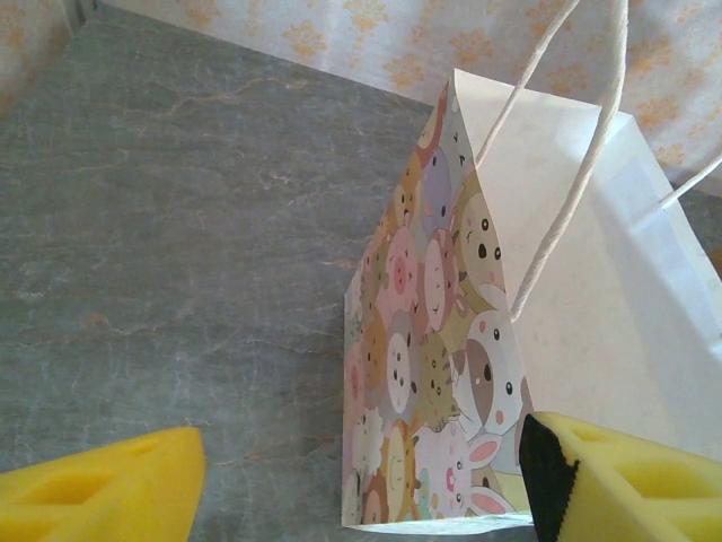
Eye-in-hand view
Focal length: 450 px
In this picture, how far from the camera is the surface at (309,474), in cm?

approx. 37 cm

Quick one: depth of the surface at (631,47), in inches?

approx. 22 in

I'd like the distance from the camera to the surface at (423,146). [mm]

approx. 269 mm

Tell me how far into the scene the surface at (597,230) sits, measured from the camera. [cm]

approx. 27 cm

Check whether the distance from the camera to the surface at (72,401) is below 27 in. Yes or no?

yes

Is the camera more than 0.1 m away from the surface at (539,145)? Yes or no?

yes

